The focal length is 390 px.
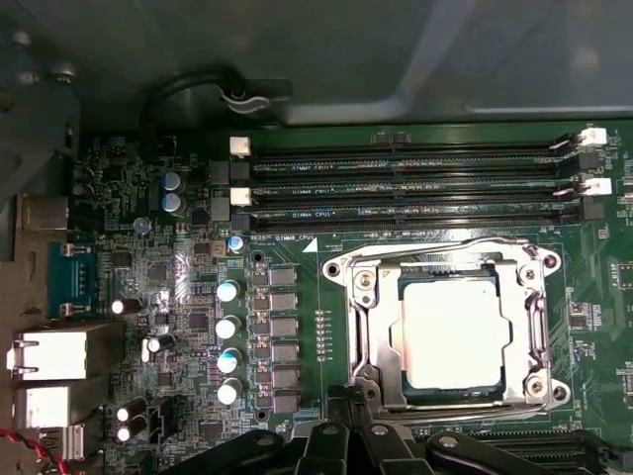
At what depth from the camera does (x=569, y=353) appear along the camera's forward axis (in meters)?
0.167

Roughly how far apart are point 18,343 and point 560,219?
0.216 m

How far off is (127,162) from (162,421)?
10.9cm

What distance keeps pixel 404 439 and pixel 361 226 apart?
0.091 metres

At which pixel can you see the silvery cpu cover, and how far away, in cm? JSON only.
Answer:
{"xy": [379, 332], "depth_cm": 16.0}

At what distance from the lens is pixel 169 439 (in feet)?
0.533

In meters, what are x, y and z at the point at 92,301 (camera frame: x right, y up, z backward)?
(-0.094, -0.025, -0.164)

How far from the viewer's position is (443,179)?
0.556ft

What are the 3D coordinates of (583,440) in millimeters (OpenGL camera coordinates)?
(109, -81, -158)

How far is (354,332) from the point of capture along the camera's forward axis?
16.2 centimetres

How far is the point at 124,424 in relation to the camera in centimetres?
15.2

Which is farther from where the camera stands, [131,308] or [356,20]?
[131,308]

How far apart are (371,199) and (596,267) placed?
0.103 m

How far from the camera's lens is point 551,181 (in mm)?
168

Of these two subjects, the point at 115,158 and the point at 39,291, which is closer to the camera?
the point at 39,291

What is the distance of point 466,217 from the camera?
0.552ft

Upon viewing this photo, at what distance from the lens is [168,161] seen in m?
0.171

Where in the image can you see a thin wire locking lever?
(423,249)

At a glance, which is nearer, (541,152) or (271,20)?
(271,20)
